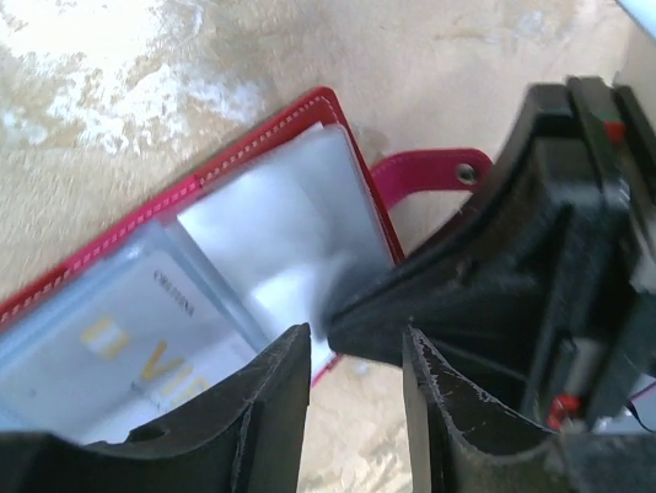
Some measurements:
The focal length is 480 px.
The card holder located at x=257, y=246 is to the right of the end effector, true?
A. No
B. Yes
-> A.
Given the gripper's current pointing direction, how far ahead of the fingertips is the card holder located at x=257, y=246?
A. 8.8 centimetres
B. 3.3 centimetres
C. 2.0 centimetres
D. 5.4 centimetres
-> B.
